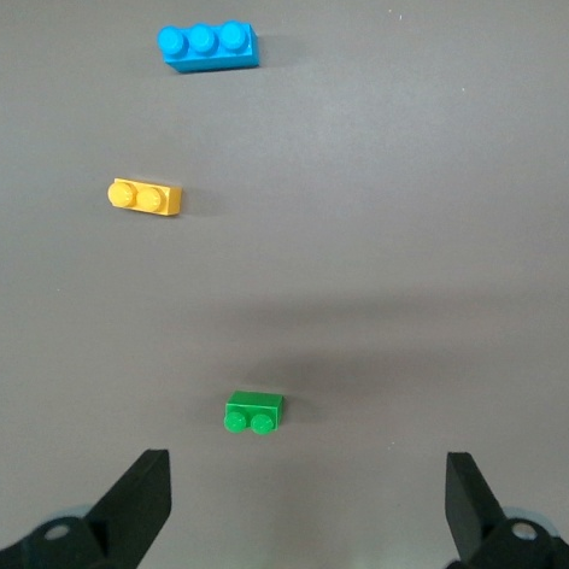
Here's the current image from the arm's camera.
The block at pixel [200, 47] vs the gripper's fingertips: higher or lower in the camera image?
Higher.
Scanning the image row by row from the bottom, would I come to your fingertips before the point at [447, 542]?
No.
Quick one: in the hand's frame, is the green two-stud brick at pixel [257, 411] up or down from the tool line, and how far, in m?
Down 0.122 metres.
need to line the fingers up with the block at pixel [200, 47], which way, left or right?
Left!
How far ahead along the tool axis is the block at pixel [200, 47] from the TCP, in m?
0.331 metres.
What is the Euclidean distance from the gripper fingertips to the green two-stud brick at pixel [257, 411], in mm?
roughly 409 millimetres
